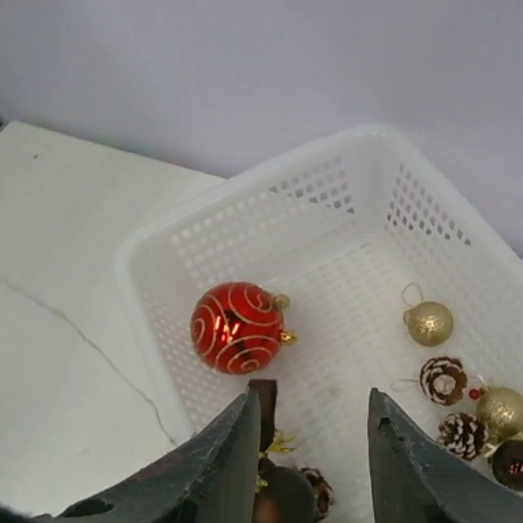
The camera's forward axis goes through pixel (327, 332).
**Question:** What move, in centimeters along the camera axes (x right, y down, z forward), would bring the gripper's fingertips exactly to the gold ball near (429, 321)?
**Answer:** (8.8, -2.9, 29.3)

